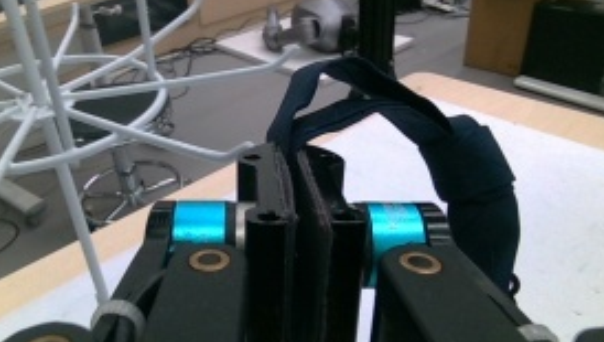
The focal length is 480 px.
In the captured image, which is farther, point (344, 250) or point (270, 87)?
point (270, 87)

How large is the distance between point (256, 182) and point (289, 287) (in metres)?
0.022

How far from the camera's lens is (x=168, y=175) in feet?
5.443

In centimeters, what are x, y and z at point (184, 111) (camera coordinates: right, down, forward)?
(-55.1, -27.6, 217.3)

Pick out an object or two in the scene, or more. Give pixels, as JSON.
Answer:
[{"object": "dark navy strap", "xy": [391, 120]}, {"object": "white wire rack", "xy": [38, 98]}]

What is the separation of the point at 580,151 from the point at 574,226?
126 millimetres

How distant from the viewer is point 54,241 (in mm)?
1428

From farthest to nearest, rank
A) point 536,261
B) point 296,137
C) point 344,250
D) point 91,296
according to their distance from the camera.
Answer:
1. point 536,261
2. point 91,296
3. point 296,137
4. point 344,250

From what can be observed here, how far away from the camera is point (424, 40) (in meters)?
2.733

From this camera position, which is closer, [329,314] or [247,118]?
[329,314]

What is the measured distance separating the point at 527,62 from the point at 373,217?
229.6 centimetres

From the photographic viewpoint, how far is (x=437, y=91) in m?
0.671

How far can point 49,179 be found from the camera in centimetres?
171.7

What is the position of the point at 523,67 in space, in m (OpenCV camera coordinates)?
(0.932, -0.443, 2.161)

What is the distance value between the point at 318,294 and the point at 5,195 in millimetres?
1748

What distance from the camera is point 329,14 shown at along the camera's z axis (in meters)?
2.352

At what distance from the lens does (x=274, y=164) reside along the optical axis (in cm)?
10.3

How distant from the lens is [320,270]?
0.084 m
